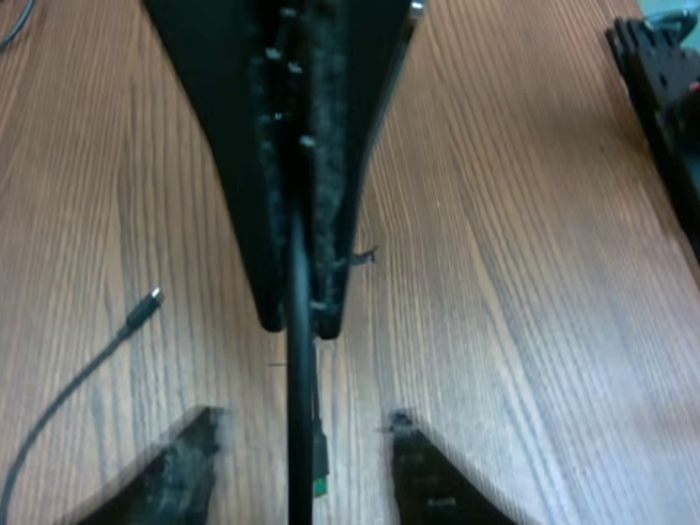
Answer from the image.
**Question:** Could you check if pixel (391,172) is closer to the camera than 50 centimetres?
**Answer:** Yes.

**Question:** how far away is pixel (312,177) from the camera in this shot
Answer in a sentence.
**Answer:** Pixel (312,177) lies at roughly 7.4 centimetres from the camera.

**Question:** Quick one: pixel (621,126) nearer the lens than pixel (216,41)?
**Answer:** No.

